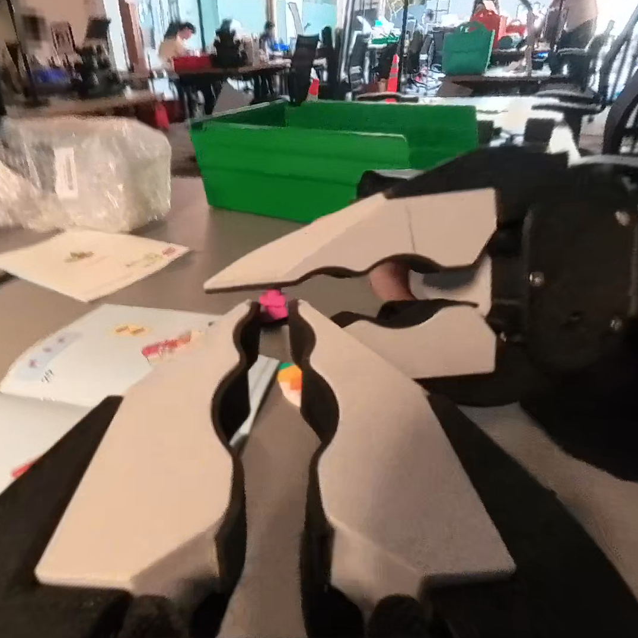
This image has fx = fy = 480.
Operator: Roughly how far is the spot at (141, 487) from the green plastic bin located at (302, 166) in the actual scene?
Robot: roughly 48.6 cm
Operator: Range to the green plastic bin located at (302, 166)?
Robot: roughly 52.1 cm
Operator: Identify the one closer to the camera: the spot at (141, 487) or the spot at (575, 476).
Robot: the spot at (141, 487)
